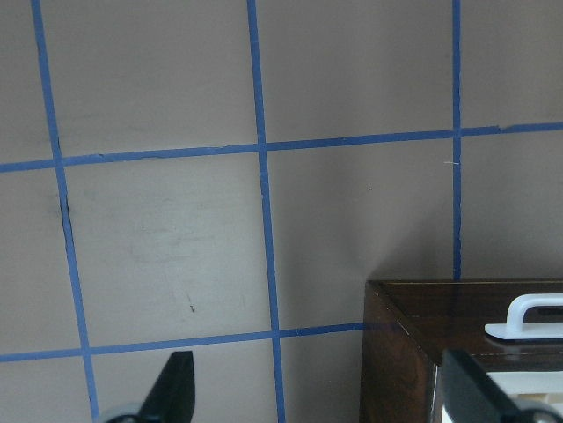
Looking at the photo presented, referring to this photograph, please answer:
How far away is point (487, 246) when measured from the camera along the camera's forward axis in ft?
1.72

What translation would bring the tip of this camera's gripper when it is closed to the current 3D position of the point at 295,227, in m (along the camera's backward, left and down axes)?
(-0.347, 0.000, -0.037)

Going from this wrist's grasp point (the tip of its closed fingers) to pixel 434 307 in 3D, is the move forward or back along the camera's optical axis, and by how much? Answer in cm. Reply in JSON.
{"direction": "forward", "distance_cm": 27.8}

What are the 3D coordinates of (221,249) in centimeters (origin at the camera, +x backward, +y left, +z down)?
(-50.6, 8.0, 4.9)

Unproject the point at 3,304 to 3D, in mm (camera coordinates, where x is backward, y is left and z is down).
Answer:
(-500, 349, 116)

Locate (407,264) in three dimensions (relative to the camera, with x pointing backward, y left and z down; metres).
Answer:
(-0.523, -0.157, 0.069)

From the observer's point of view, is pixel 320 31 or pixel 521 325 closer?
pixel 521 325

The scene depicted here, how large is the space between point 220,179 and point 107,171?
0.438 ft

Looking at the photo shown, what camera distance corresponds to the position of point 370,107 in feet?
1.61

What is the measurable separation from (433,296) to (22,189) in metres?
0.50

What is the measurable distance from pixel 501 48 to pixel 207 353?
52.7cm

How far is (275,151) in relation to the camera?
19.40 inches

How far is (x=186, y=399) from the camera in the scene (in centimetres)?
13.4

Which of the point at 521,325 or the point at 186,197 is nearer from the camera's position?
the point at 521,325

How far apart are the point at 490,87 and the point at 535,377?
340 millimetres

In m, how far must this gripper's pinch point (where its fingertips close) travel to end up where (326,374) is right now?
0.41

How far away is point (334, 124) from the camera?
492 mm

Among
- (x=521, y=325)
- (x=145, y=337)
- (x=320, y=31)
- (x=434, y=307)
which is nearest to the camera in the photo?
(x=521, y=325)

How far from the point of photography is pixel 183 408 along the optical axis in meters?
0.13

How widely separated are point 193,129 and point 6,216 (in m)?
0.25

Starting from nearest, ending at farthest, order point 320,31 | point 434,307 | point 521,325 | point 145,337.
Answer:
1. point 521,325
2. point 434,307
3. point 320,31
4. point 145,337

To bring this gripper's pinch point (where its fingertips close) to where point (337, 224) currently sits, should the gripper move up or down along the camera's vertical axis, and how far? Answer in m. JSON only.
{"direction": "up", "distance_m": 0.042}

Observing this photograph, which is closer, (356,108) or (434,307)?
(434,307)

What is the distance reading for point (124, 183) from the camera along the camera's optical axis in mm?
488

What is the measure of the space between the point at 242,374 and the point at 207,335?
0.07 m

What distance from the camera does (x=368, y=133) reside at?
496 millimetres

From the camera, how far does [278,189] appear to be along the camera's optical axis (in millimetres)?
499
